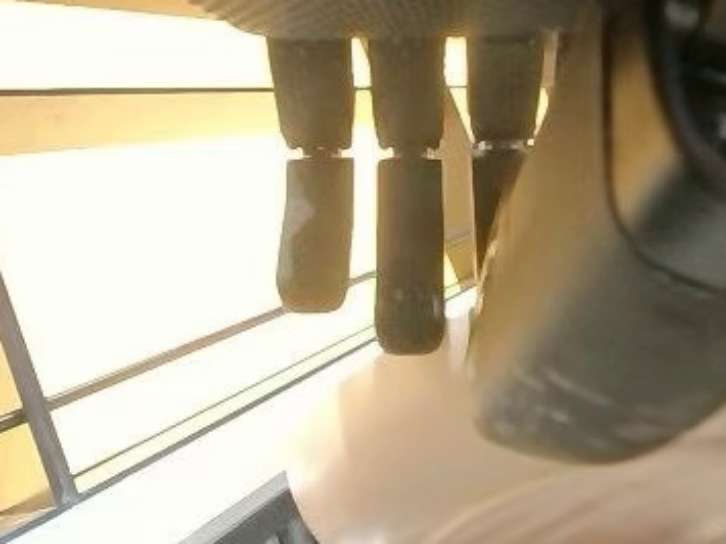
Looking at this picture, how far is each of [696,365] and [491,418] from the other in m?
0.042

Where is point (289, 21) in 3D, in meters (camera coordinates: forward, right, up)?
(0.082, -0.010, 0.033)

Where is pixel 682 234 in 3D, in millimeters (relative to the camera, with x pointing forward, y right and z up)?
(61, 33, 4)

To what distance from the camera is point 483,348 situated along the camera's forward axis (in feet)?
0.353

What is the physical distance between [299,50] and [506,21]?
0.052m

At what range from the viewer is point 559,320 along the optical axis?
8.4cm

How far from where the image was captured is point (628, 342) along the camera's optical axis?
7.9 centimetres

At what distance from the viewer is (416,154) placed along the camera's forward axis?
5.12 inches

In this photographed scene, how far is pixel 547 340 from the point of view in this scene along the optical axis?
8.9 cm

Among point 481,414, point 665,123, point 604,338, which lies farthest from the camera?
point 481,414

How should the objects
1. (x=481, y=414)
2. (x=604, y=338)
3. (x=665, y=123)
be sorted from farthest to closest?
(x=481, y=414)
(x=604, y=338)
(x=665, y=123)

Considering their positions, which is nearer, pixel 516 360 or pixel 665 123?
pixel 665 123

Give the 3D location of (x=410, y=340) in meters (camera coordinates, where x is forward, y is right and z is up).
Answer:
(0.136, 0.010, -0.015)

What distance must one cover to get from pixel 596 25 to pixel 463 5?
0.018m

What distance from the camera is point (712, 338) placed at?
7.3cm

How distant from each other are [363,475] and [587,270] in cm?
9.1

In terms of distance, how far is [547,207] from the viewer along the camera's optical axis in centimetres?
7.9

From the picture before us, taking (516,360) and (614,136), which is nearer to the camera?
(614,136)

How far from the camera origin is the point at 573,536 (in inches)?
5.35

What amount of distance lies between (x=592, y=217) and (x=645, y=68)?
1.9cm

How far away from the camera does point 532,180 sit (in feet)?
0.272

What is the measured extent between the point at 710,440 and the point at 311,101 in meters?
0.103
